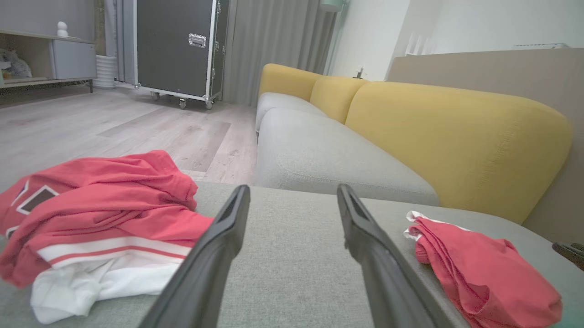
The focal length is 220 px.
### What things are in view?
Red and white clothes, a yellow and grey sofa, a black wheeled case, a low cabinet, curtains and two gripper fingers.

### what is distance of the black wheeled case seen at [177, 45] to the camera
208.3 cm

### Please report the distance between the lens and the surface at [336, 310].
20.2 cm

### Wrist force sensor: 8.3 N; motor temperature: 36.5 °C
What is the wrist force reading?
The wrist force sensor reads 8.3 N.

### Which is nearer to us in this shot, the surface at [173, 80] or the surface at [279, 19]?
The surface at [173, 80]

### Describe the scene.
A gripper's two dark fingers reach over a grey cushioned surface with red and white clothing on both sides. Behind it is a long sofa with a yellow backrest and grey seat. Farther back are a pale wood floor, a black case on wheels, a low cabinet and grey curtains.

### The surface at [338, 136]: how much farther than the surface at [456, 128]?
28.7 cm

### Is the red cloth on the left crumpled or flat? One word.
Crumpled

